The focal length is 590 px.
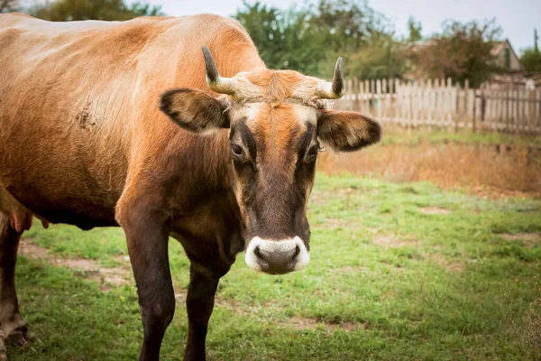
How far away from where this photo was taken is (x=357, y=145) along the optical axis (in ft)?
12.3

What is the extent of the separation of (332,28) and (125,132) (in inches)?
1783

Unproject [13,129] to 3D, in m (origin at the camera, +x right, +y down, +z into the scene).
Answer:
(-2.05, -0.41, 4.71)

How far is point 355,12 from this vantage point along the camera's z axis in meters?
48.2

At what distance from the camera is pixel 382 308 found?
18.9 ft

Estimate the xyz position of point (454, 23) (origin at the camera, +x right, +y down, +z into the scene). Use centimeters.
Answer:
(884, -750, 2819)

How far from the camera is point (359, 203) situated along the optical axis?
10.0 meters

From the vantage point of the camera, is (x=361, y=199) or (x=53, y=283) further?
(x=361, y=199)

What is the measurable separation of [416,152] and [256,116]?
500 inches

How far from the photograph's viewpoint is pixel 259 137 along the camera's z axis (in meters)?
3.27

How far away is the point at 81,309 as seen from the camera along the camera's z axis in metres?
5.67

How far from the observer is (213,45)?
13.4 ft

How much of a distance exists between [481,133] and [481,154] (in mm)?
5128

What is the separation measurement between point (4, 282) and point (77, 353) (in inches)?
40.3

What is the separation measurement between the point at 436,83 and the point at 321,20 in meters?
31.0

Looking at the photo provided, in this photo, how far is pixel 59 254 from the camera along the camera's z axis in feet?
24.6

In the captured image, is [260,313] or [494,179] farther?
[494,179]

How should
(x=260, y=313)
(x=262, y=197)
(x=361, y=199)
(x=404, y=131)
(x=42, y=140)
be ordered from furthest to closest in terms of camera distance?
(x=404, y=131) > (x=361, y=199) > (x=260, y=313) > (x=42, y=140) > (x=262, y=197)

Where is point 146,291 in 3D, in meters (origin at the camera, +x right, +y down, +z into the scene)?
(-0.78, 0.69, 3.69)

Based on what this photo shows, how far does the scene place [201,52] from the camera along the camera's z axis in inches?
159

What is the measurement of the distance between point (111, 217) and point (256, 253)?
1.77m

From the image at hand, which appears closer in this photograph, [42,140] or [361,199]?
[42,140]

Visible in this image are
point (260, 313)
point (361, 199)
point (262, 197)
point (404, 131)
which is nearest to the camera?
point (262, 197)
